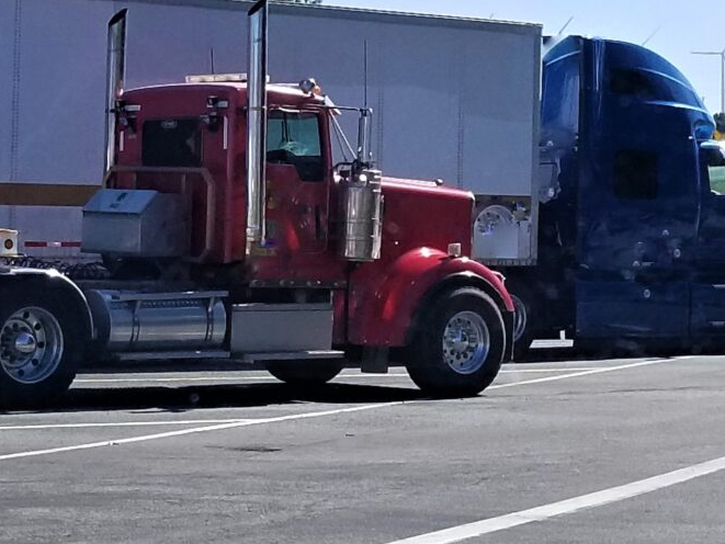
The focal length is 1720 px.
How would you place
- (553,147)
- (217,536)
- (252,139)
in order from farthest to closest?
(553,147) → (252,139) → (217,536)

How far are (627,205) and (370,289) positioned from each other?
638 cm

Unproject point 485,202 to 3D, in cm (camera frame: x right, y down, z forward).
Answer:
(145, -82, 2041)

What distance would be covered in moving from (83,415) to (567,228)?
9134mm

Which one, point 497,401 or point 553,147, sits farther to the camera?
point 553,147

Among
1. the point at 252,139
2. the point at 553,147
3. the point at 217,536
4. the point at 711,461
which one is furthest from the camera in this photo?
the point at 553,147

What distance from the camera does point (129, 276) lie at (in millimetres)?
16139

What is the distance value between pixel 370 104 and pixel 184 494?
395 inches

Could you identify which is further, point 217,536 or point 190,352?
point 190,352

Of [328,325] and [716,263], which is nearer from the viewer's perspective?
[328,325]

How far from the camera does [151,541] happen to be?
847 centimetres

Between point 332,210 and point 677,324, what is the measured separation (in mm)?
7195

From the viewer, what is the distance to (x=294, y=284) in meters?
15.9

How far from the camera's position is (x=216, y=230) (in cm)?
1568

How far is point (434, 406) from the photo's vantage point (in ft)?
50.5

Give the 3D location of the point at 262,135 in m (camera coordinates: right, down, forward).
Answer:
(-0.89, -1.22, 15.30)

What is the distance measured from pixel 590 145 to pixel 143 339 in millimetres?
8247

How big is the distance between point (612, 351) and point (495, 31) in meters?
4.95

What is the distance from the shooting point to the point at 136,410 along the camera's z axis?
14.5 meters

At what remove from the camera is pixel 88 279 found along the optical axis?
51.0 feet

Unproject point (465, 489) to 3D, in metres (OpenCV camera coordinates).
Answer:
(0.62, 1.32, 10.44)

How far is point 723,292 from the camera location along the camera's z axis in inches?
870

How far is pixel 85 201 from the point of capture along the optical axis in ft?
58.1
